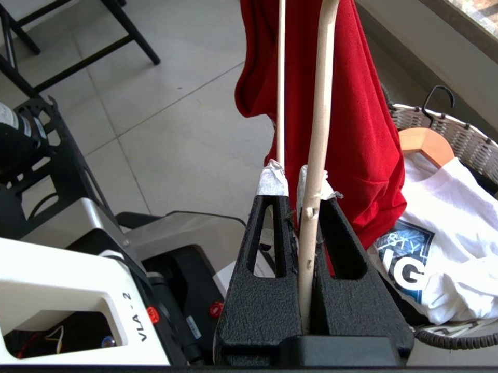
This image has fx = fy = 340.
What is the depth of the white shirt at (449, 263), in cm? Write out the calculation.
True size ~ 18.8 cm
Edge pixels: (416, 308), (497, 200)
Size in pixels = sqrt((497 - 416)**2 + (308 - 200)**2) = 135 px
Depth = focal length * true size / size in pixels = 340 * 18.8 / 135 = 47.3 cm
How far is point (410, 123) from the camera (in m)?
0.581
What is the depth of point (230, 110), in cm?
106.3
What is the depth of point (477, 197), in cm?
47.3
